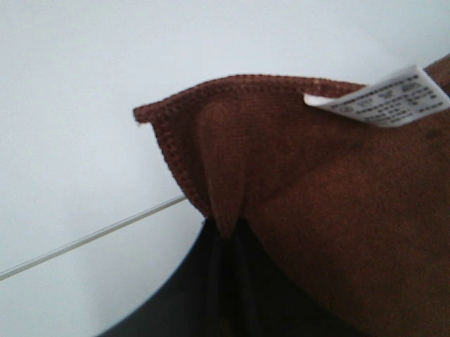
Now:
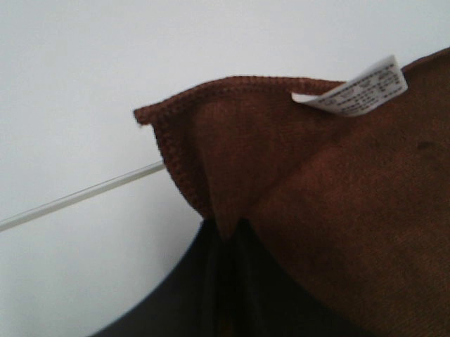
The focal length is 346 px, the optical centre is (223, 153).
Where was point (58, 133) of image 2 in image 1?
[88, 175]
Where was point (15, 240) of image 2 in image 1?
[65, 259]
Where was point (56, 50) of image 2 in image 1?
[80, 105]
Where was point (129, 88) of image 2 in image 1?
[140, 138]
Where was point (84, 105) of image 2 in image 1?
[107, 152]
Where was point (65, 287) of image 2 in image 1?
[105, 291]
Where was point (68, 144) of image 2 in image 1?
[97, 185]
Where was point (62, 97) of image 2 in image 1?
[89, 146]
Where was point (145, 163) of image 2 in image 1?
[155, 198]
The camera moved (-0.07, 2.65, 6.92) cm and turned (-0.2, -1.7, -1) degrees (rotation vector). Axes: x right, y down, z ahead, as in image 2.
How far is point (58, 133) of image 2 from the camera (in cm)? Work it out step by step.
Match in image 1: (88, 175)
Lens distortion: small
Without the rotation = (88, 175) rotated by (0.2, 1.7, 1) degrees = (99, 171)
Parallax in x = 99 - 58 = 41 px
Pixels from centre = 99 - 223 = -124 px
Depth = (focal length * move right - pixels from centre * move ahead) / parallax = (346 * (-0.07) - (-124) * 6.92) / 41 = (-24.22 - (-858.08)) / 41 = 833.86 / 41 = 20.3 cm
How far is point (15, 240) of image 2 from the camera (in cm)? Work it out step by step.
Match in image 1: (65, 259)
Lens distortion: small
Without the rotation = (65, 259) rotated by (0.2, 1.7, 1) degrees = (76, 254)
Parallax in x = 76 - 15 = 61 px
Pixels from centre = 76 - 223 = -147 px
Depth = (focal length * move right - pixels from centre * move ahead) / parallax = (346 * (-0.07) - (-147) * 6.92) / 61 = (-24.22 - (-1017.24)) / 61 = 993.02 / 61 = 16.3 cm
